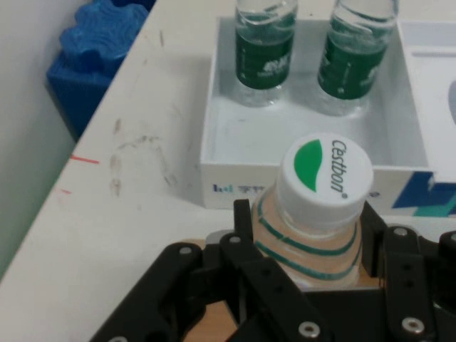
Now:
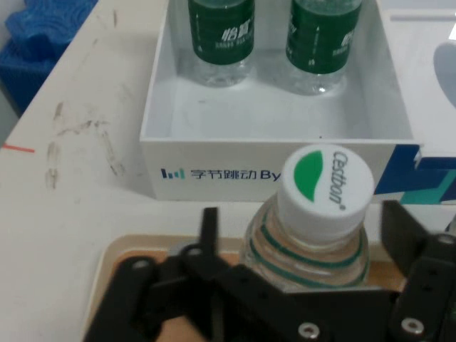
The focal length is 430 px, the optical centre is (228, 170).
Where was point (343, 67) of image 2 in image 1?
[368, 93]
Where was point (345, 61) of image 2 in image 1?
[369, 88]
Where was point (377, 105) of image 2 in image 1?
[397, 129]
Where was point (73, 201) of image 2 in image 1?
[135, 207]
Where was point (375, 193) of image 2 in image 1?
[394, 207]
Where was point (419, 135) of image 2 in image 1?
[433, 162]
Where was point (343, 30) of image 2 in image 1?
[370, 65]
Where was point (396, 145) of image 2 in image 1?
[413, 171]
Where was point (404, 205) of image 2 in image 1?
[418, 218]
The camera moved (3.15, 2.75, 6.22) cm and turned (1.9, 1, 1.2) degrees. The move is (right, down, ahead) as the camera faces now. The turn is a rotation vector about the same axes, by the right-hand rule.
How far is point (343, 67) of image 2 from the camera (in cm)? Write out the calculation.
In image 1: (368, 93)
Lens distortion: small
Without the rotation = (368, 93) rotated by (-1.9, -1, -1.2) degrees = (358, 105)
Shift in y = 105 - 67 = 38 px
Pixels from centre = 105 - 170 = -65 px
Depth = (focal length · move down - pixels from centre · move ahead) / shift = (430 · 2.75 - (-65) · 6.22) / 38 = (1182.5 - (-404.3)) / 38 = 1586.8 / 38 = 41.8 cm
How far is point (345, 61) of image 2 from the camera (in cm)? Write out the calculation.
In image 1: (369, 88)
Lens distortion: small
Without the rotation = (369, 88) rotated by (-1.9, -1, -1.2) degrees = (358, 100)
Shift in y = 100 - 61 = 39 px
Pixels from centre = 100 - 170 = -70 px
Depth = (focal length · move down - pixels from centre · move ahead) / shift = (430 · 2.75 - (-70) · 6.22) / 39 = (1182.5 - (-435.4)) / 39 = 1617.9 / 39 = 41.5 cm
